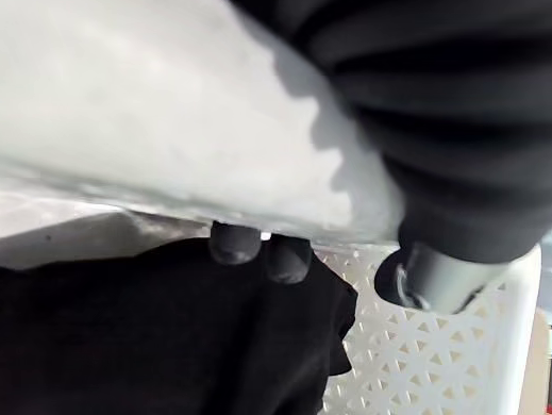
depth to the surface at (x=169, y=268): 12.3 cm
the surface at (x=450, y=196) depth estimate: 6.1 cm
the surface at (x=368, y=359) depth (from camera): 19.3 cm
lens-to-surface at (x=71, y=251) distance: 11.1 cm
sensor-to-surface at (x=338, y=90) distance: 5.9 cm
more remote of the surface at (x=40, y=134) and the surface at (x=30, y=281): the surface at (x=30, y=281)
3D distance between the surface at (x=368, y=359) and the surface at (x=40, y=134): 20.0 cm
